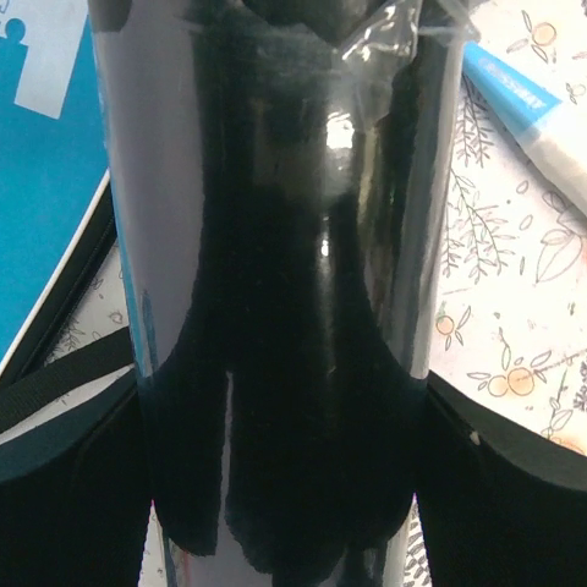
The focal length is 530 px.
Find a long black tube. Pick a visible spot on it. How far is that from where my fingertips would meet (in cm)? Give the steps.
Where the fingertips would meet: at (287, 365), depth ≈ 14.9 cm
Long black tube: at (279, 133), depth ≈ 7.6 cm
Ahead = object depth - fingertip depth = 7.6 - 14.9 = -7.3 cm
Right of the fingertips ≈ 0.0 cm
Down from the fingertips ≈ -4.3 cm
Distance = sqrt(ahead^2 + right^2 + down^2) = sqrt((-7.3)^2 + 0.0^2 + (-4.3)^2) = 8.5 cm
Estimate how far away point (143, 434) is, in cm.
11.2
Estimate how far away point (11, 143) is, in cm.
25.4
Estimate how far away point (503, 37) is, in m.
0.227
